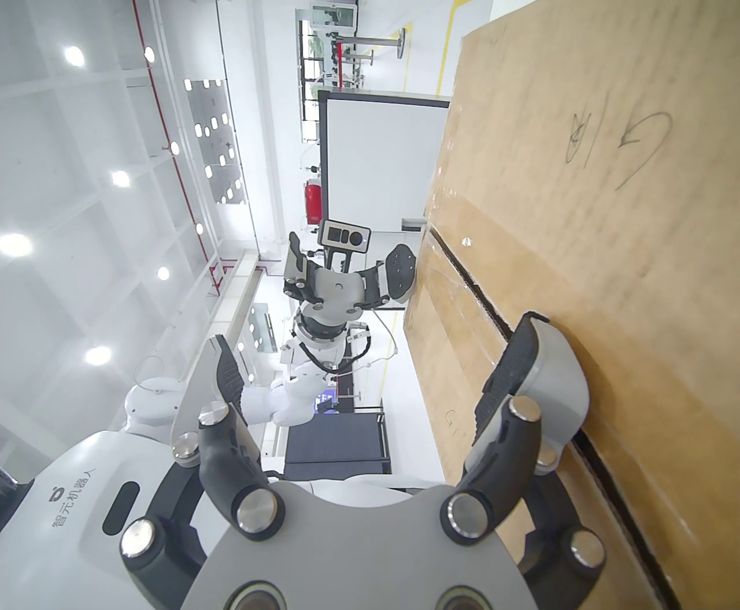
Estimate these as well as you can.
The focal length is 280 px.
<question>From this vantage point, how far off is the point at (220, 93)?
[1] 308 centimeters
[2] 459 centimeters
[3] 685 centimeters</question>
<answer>2</answer>
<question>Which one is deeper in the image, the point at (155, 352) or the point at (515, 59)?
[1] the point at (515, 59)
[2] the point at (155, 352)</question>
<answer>2</answer>
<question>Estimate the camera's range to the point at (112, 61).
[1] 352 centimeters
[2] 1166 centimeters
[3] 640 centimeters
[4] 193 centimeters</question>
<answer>1</answer>
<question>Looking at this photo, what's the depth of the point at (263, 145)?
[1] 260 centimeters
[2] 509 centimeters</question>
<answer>2</answer>
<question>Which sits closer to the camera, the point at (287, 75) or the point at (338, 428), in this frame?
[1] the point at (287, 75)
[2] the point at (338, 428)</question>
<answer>2</answer>
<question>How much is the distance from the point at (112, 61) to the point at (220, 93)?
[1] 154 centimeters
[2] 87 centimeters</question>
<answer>1</answer>
